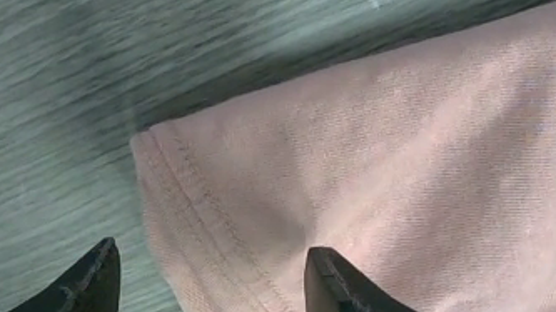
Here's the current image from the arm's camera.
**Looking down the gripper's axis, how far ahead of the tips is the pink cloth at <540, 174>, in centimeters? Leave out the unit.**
1.2

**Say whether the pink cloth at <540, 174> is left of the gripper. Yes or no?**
No.

